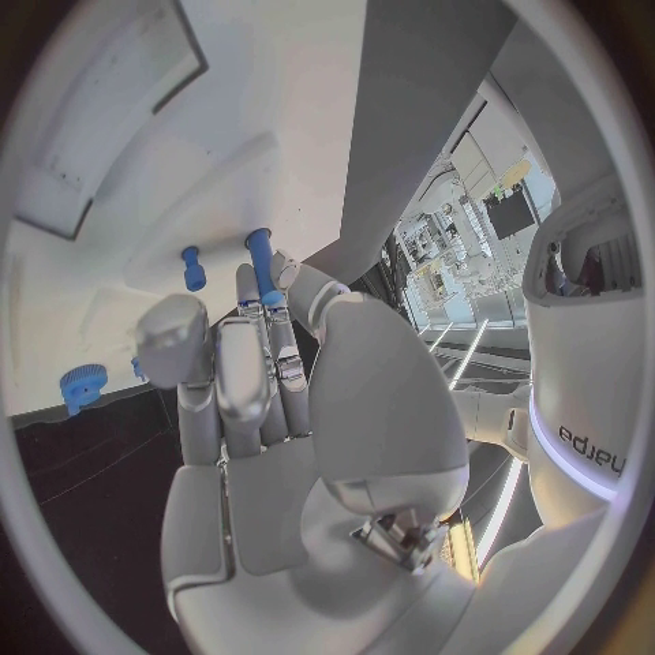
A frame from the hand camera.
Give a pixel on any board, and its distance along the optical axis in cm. column 205, row 152, 5.6 cm
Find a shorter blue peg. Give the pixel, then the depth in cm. column 193, row 266, 9.3 cm
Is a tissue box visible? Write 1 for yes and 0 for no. 0
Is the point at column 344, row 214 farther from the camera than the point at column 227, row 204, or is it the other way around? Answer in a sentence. Of the two, the point at column 344, row 214 and the point at column 227, row 204, the farther is the point at column 344, row 214.
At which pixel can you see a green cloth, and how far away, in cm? I don't see a green cloth.
